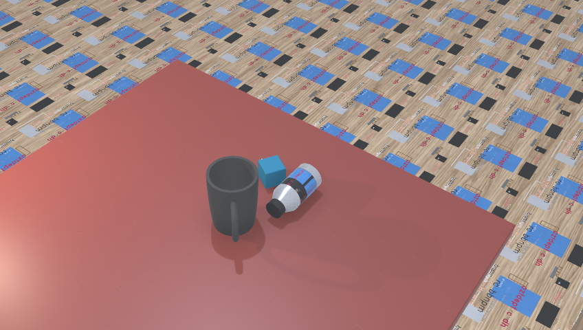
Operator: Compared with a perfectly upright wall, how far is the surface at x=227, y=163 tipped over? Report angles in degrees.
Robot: 0 degrees.
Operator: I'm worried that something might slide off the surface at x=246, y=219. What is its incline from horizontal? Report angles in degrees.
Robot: 85 degrees.
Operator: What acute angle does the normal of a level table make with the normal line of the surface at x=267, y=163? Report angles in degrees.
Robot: 0 degrees.
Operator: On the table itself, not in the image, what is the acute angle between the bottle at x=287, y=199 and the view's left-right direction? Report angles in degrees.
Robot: 54 degrees.
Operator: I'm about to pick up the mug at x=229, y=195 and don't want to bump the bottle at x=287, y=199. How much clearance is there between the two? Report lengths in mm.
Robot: 16 millimeters.
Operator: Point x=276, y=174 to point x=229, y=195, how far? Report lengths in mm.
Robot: 153 millimeters.
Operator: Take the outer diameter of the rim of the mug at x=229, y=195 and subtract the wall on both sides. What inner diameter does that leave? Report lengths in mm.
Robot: 70 millimeters.
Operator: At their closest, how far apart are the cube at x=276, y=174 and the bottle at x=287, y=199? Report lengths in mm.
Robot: 10 millimeters.
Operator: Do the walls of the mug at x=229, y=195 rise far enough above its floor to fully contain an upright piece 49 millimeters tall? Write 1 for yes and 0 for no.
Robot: 1
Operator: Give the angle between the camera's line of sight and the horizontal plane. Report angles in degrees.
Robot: 44 degrees.
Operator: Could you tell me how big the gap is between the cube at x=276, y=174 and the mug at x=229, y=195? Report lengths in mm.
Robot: 49 millimeters.
